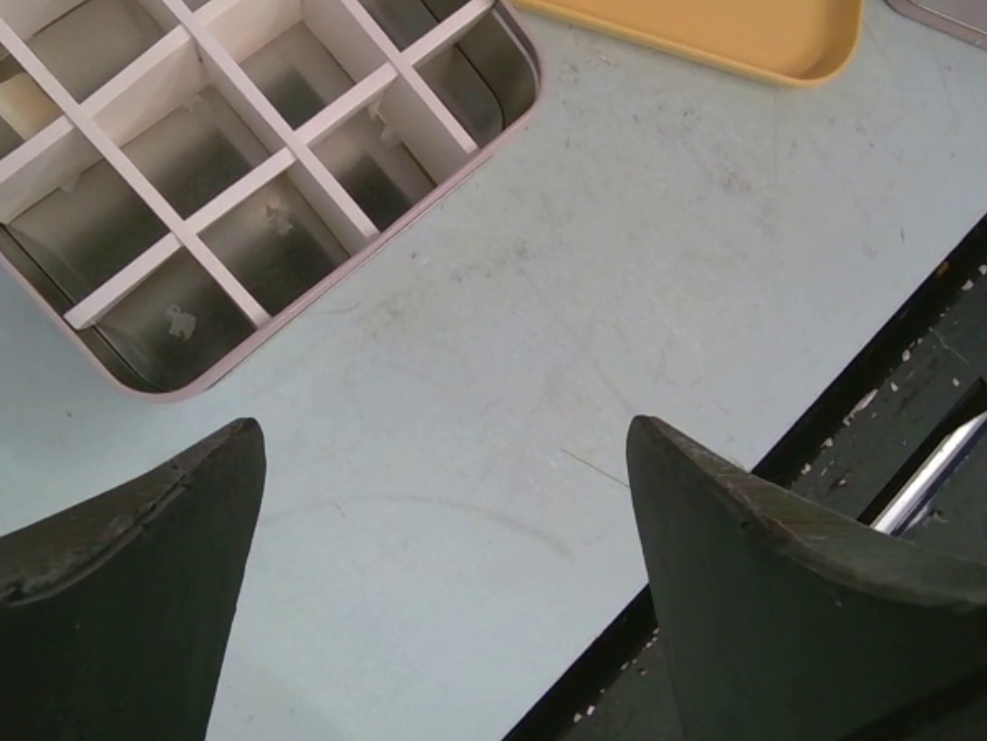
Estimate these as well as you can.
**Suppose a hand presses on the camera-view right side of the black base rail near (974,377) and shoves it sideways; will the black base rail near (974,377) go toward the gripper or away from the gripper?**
toward the gripper

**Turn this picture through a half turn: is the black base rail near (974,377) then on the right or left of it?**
left

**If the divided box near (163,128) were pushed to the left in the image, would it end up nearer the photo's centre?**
no

